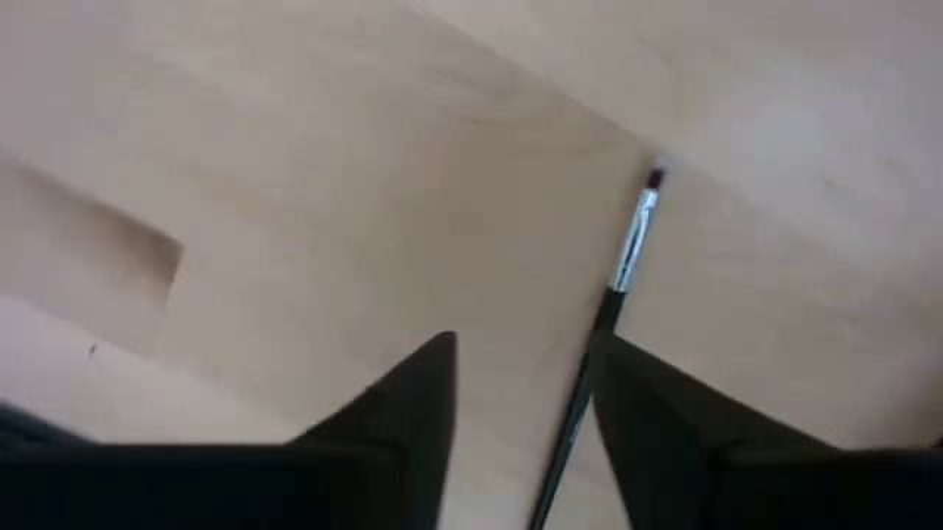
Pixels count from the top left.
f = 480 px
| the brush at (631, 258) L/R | right |
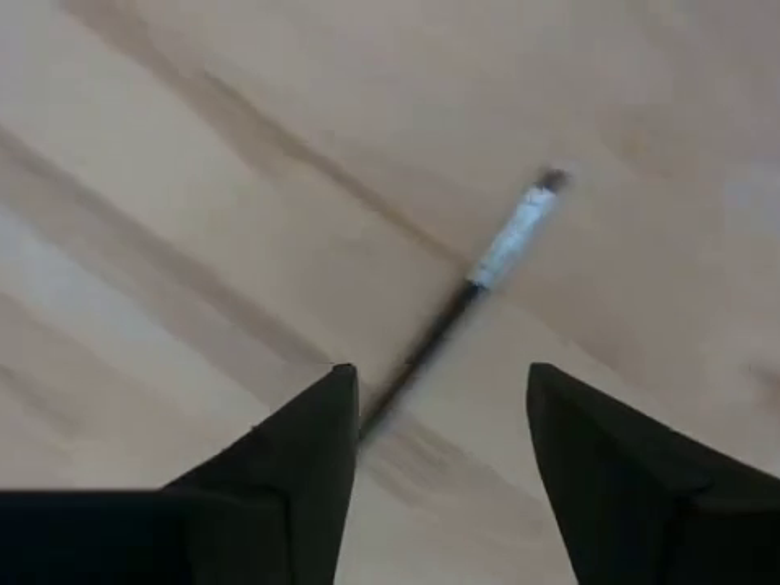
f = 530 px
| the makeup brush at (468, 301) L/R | right |
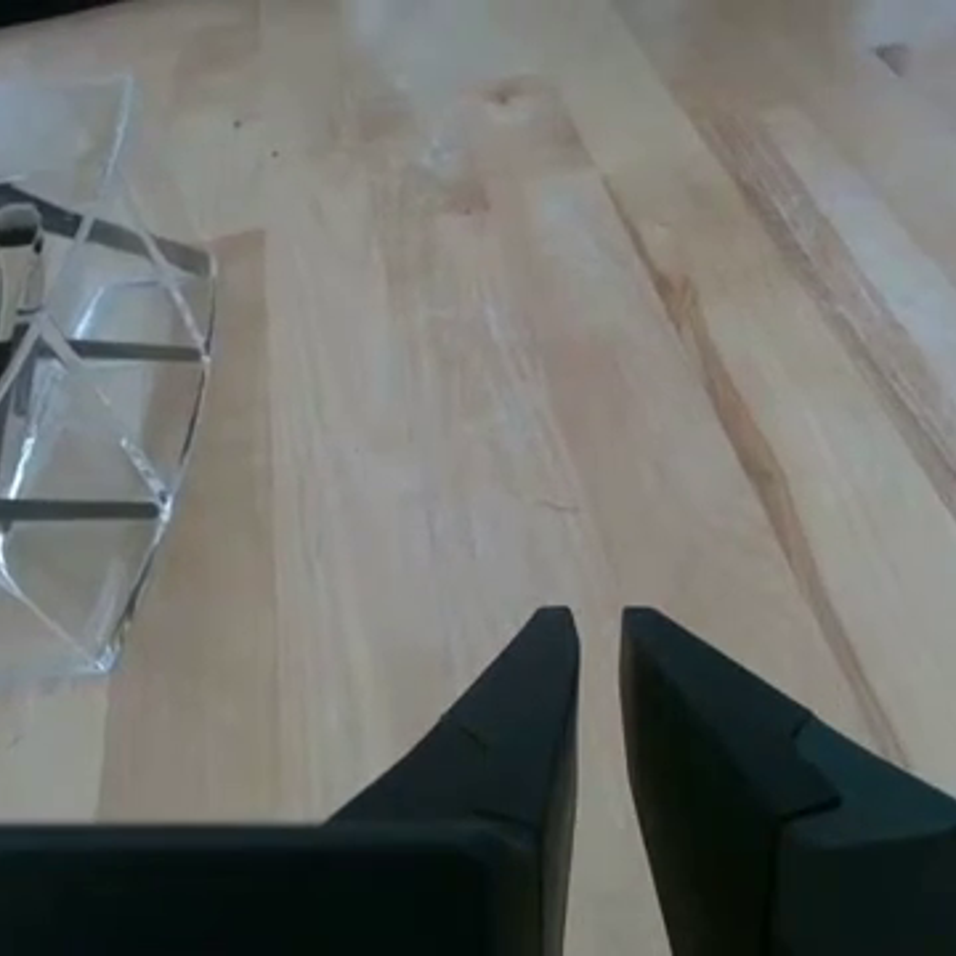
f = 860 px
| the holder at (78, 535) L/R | left |
